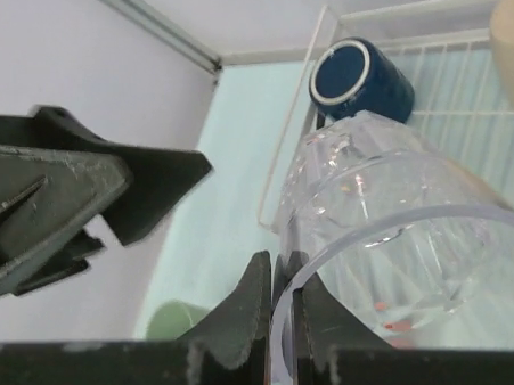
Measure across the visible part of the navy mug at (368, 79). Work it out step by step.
True span ≈ 10.3 cm
Edges: (310, 77), (408, 81)
Span in pixels = sqrt((408 - 310)^2 + (81 - 77)^2) = 98 px
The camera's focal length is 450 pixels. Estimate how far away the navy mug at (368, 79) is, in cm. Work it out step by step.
Depth = focal length * true span / span in pixels = 450 * 10.3 / 98 = 47.3 cm
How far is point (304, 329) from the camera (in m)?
0.084
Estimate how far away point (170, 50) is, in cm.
78.7
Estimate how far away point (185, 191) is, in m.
0.242
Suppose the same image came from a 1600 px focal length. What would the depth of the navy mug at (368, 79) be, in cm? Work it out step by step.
Depth = focal length * true span / span in pixels = 1600 * 10.3 / 98 = 168.2 cm
